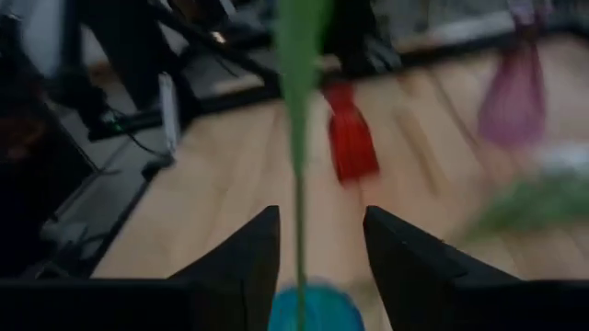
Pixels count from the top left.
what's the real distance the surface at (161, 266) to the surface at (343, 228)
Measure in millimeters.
about 212 mm
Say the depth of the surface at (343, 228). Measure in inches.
about 12.4 in
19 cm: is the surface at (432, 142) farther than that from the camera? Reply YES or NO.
YES
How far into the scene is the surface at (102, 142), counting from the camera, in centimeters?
about 68.7 cm
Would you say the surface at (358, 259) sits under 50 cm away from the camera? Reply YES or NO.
YES
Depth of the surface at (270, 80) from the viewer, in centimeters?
about 58.7 cm
